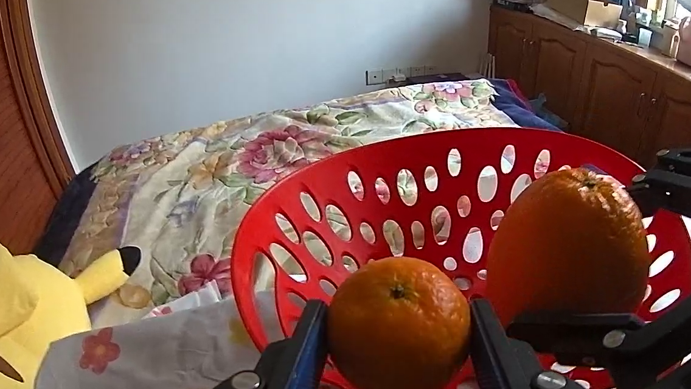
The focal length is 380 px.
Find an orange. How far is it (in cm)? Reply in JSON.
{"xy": [398, 321], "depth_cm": 9.6}
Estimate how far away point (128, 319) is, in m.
0.502
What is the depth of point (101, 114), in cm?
145.3
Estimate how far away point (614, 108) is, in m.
1.349
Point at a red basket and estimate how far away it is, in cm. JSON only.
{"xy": [432, 195], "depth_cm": 28.1}
